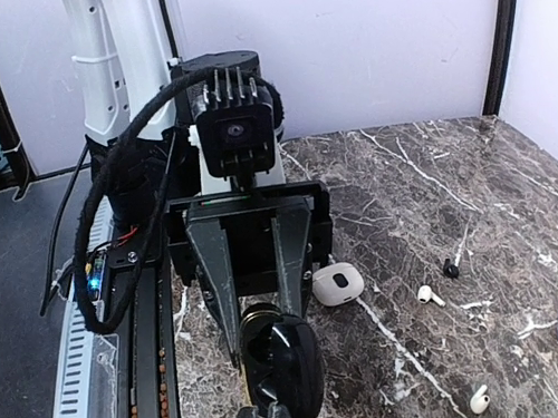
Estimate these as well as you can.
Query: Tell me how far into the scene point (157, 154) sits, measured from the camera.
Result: It's 32 cm away.
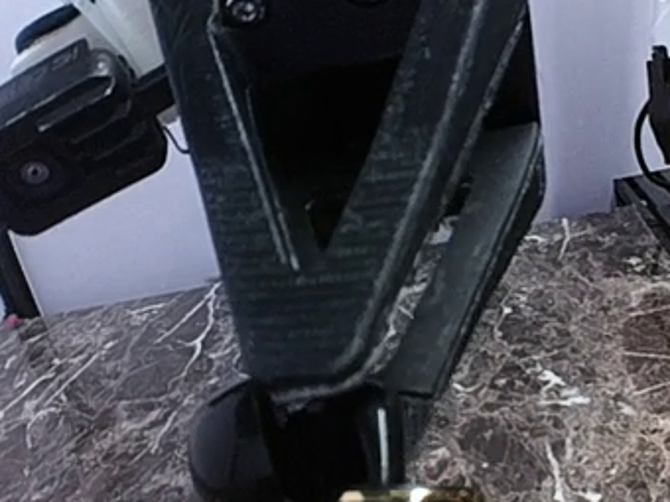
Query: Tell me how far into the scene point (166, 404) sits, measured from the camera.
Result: It's 47 cm away.
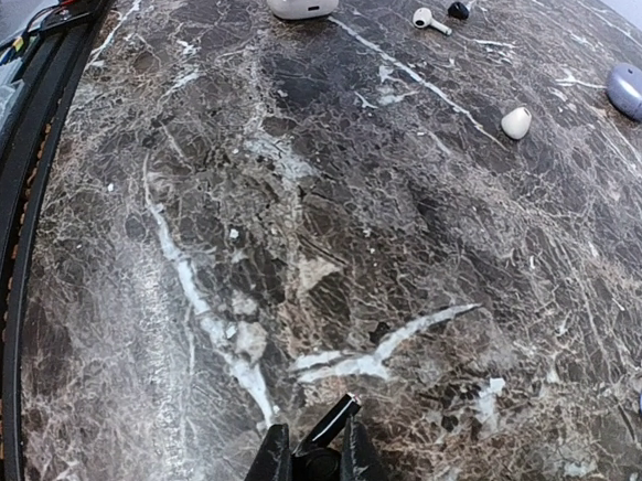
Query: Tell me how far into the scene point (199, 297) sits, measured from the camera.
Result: It's 13 cm away.
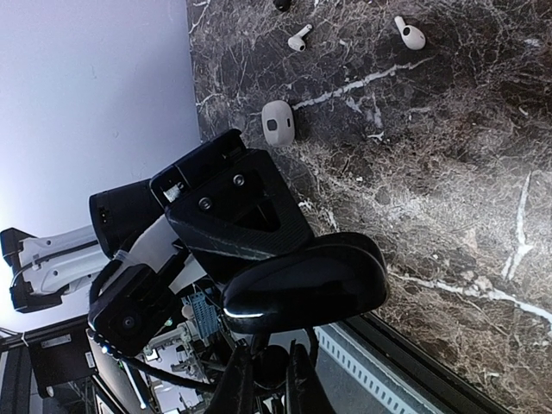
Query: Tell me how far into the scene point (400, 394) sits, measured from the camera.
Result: It's 26 cm away.
